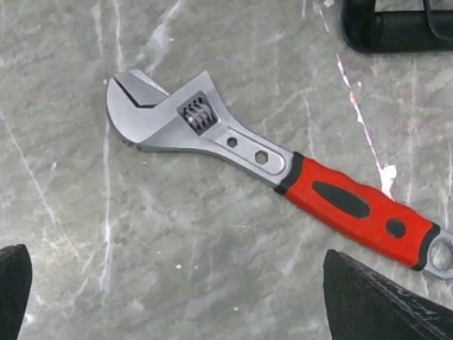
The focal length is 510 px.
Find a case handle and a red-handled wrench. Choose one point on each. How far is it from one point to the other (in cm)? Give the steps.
Case handle: pixel (404, 31), depth ≈ 33.4 cm
Red-handled wrench: pixel (184, 121), depth ≈ 31.6 cm
Difference in the image plane ≈ 15.7 cm
Depth difference = 33.4 − 31.6 = 1.8 cm
Distance = √(difference in the image plane² + depth difference²) = √(15.7² + 1.8²) = 15.8 cm
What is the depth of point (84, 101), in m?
0.323
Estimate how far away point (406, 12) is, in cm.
33.5
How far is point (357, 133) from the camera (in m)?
0.345
